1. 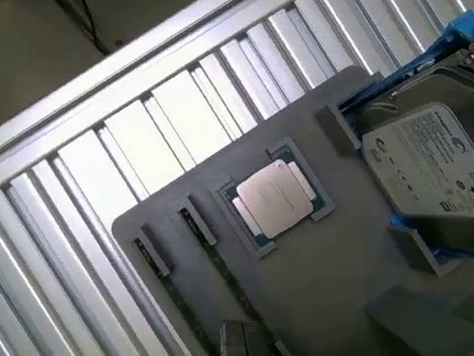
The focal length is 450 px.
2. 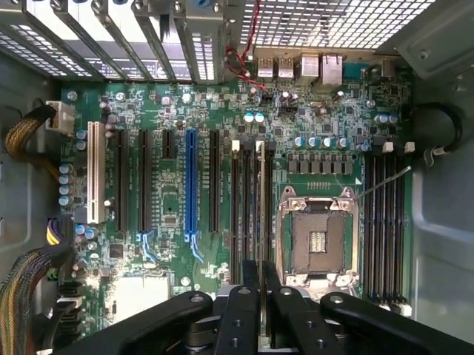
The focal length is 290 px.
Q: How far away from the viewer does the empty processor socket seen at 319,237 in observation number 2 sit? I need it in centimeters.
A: Its depth is about 26.9 cm.
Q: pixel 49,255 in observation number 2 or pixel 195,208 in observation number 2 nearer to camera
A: Looks like pixel 49,255 in observation number 2.
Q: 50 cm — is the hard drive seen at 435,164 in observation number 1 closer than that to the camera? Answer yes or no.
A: yes
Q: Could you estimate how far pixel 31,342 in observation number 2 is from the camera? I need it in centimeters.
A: 18.7 cm or so.
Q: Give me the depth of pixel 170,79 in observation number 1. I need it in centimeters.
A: Somewhere near 32.1 cm.
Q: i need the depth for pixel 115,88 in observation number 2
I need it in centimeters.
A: Somewhere near 25.9 cm.
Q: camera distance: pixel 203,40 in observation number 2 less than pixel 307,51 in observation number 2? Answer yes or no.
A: yes
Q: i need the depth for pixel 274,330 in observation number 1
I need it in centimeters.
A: Approximately 30.5 cm.
